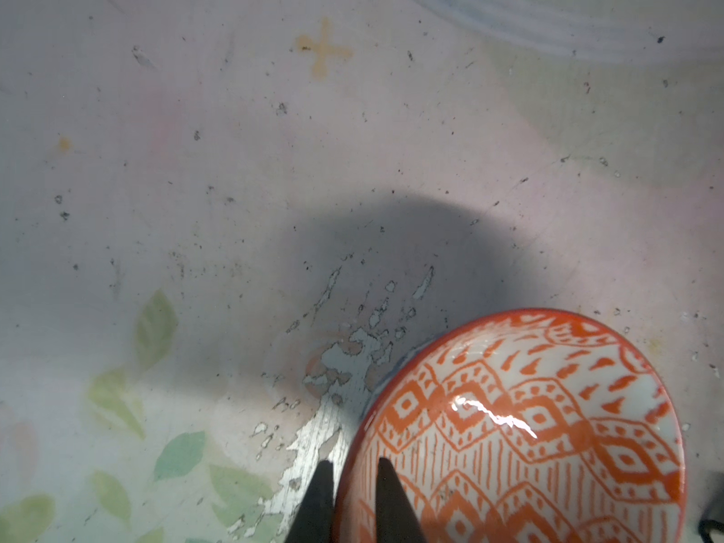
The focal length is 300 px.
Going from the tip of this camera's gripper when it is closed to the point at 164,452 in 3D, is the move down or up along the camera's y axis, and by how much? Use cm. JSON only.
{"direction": "down", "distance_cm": 1.8}

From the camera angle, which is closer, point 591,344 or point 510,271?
point 591,344

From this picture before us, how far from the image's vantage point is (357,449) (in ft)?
0.282

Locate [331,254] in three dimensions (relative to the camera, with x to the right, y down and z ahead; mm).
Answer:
(-14, -6, 138)

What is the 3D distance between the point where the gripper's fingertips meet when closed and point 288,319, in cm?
6.4

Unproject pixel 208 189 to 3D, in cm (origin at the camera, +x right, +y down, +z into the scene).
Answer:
(-6.6, -3.2, 13.1)

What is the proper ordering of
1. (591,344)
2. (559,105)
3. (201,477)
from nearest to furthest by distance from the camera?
(591,344) < (201,477) < (559,105)

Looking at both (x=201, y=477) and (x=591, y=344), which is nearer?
(x=591, y=344)

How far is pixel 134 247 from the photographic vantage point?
0.126 metres

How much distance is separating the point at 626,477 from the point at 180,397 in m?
0.174

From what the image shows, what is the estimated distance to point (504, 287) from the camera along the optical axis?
0.488 ft

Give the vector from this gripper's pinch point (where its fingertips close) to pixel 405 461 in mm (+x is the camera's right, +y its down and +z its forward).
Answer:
(18, 6, 12)

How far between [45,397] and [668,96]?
1.033 ft

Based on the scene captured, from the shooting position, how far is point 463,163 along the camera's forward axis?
146 mm

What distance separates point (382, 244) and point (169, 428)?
0.121m

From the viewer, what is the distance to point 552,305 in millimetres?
152

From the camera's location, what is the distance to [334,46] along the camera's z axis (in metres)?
0.138

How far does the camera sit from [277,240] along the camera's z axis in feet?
0.441

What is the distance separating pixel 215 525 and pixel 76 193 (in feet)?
0.482

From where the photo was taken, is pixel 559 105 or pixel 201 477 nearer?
pixel 201 477

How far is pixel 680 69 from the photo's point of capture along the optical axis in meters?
0.161

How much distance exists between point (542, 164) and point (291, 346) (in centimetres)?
14.3

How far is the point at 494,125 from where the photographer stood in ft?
0.485

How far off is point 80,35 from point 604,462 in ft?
0.821

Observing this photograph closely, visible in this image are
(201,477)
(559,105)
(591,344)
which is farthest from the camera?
(559,105)

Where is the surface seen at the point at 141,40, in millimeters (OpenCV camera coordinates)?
(-90, -88, 127)

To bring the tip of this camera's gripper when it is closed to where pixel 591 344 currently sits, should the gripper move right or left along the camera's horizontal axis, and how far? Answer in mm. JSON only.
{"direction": "right", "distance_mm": 82}
